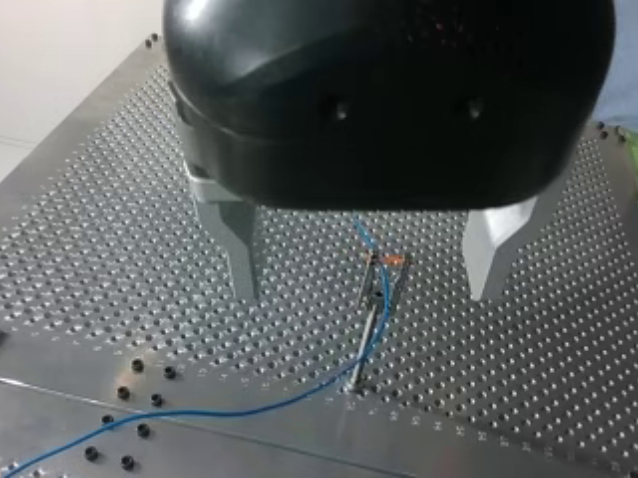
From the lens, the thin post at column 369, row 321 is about 50.3 cm away.
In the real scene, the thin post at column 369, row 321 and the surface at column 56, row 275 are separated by 33.4 cm, point to point.
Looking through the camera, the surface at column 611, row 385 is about 60.0 cm away.
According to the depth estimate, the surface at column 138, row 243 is 67.3 cm from the camera.
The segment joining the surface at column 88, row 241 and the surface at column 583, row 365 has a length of 53.8 cm.
